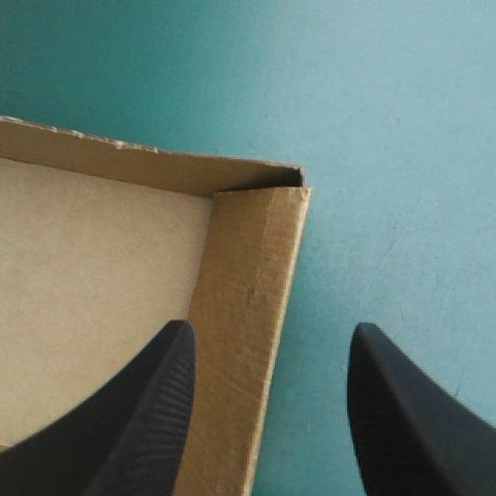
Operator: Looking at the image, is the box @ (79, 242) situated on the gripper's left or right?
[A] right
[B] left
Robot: [B] left
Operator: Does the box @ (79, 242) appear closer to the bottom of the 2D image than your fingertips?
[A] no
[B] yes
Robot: [A] no
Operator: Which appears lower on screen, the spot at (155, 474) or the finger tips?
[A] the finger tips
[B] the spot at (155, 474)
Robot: [B] the spot at (155, 474)
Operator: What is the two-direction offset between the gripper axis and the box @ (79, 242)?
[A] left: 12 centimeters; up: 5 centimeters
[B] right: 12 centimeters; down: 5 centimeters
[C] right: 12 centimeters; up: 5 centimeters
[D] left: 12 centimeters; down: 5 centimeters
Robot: [D] left: 12 centimeters; down: 5 centimeters
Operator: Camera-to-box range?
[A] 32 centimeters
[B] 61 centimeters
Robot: [A] 32 centimeters
